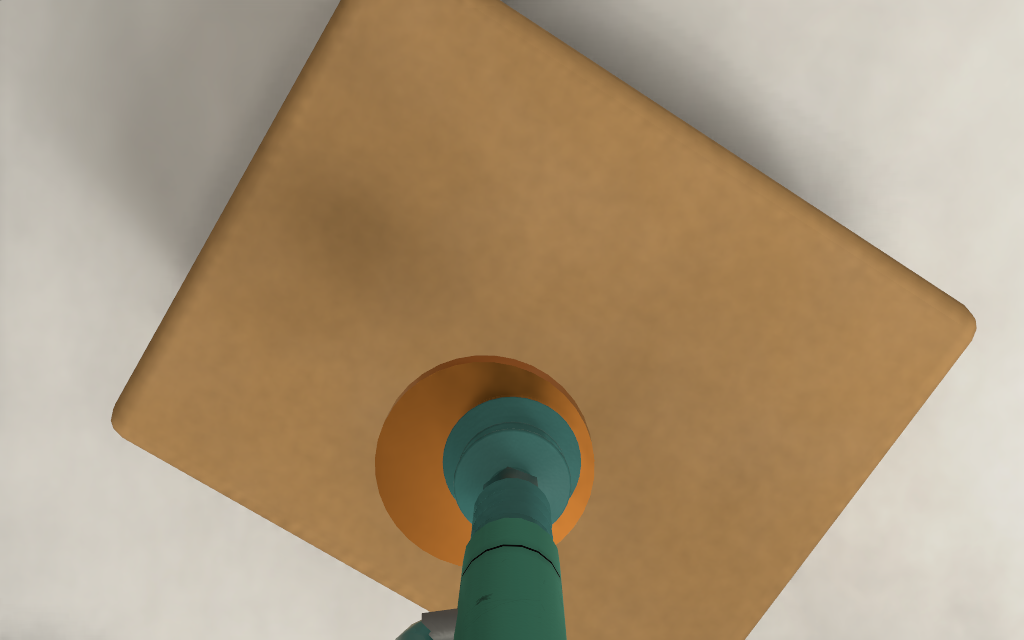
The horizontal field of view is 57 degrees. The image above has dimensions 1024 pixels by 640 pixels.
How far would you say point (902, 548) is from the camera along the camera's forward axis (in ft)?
1.51

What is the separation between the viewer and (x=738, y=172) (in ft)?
0.93

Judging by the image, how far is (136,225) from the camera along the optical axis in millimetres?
427

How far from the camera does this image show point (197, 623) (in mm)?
470

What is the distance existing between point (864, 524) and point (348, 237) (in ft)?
1.00

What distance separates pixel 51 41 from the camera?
40.9 cm

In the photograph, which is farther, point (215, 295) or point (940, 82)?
point (940, 82)

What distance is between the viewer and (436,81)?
0.28 m

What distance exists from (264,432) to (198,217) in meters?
0.16

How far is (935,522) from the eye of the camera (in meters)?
0.46

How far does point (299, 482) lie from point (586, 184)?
0.430 feet

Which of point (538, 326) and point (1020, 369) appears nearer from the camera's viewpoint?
point (538, 326)

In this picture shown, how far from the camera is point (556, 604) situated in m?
0.15

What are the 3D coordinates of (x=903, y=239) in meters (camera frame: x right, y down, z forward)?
(0.176, -0.036, 0.426)

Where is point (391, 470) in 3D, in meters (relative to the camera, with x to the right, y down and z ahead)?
(-0.029, 0.036, 0.224)

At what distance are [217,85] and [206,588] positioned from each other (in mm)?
241

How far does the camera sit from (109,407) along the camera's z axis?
44.6cm

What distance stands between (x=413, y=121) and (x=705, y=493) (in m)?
0.15

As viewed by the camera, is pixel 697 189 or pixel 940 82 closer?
pixel 697 189

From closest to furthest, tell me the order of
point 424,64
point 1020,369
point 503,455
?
point 503,455, point 424,64, point 1020,369

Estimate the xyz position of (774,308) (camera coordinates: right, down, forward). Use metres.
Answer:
(0.080, -0.004, 0.290)

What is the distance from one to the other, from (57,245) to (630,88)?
285mm

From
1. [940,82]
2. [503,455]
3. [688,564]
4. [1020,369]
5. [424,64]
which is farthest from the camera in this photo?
[1020,369]
